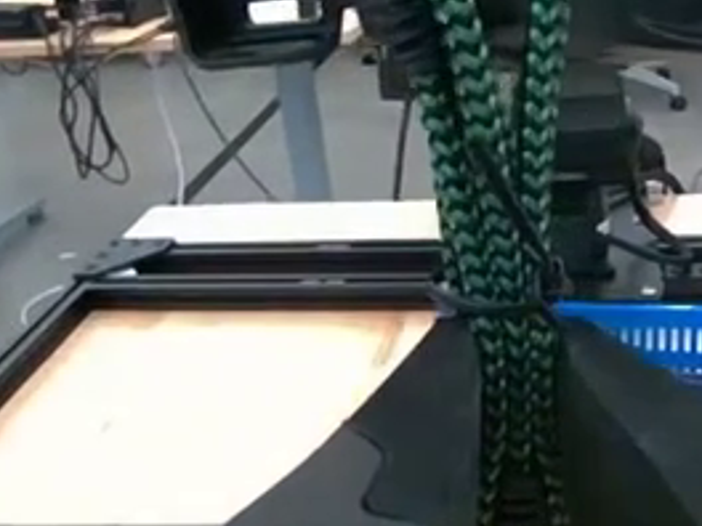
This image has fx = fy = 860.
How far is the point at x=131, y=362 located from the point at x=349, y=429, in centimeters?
56.2 centimeters
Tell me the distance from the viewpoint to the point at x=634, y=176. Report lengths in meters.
0.557 meters
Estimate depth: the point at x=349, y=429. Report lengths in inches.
3.0 inches
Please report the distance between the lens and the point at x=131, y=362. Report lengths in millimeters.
616 millimeters
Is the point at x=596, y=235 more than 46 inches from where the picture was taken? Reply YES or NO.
NO
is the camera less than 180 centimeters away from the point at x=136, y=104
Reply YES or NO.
NO
